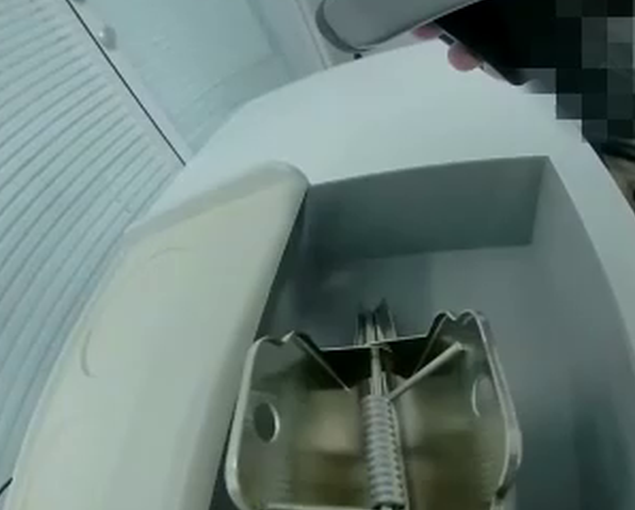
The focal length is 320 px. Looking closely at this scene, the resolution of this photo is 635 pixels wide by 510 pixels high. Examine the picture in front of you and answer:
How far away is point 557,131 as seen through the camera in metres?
0.25

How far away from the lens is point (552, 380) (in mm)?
109

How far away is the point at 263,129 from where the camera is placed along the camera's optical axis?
0.57 meters

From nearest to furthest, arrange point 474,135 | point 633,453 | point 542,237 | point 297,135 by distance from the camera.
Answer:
point 633,453, point 542,237, point 474,135, point 297,135

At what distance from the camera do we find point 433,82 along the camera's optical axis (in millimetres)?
434

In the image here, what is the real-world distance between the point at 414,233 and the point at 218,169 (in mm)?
404

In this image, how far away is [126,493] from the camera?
79 mm

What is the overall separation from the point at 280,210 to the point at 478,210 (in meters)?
0.10

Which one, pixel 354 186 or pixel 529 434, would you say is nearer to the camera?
pixel 529 434

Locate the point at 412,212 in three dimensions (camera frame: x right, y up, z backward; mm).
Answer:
(52, 25, -180)

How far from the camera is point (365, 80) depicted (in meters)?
0.56

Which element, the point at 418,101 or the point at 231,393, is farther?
the point at 418,101

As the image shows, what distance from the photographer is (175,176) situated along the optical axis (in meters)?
0.64

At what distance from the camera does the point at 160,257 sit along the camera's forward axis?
0.18 metres

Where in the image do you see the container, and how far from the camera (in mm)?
(619, 314), 69 mm

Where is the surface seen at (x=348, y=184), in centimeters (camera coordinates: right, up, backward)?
(1.6, 3.8, -17.9)

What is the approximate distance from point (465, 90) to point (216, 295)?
0.40 meters

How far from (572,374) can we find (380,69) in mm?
622
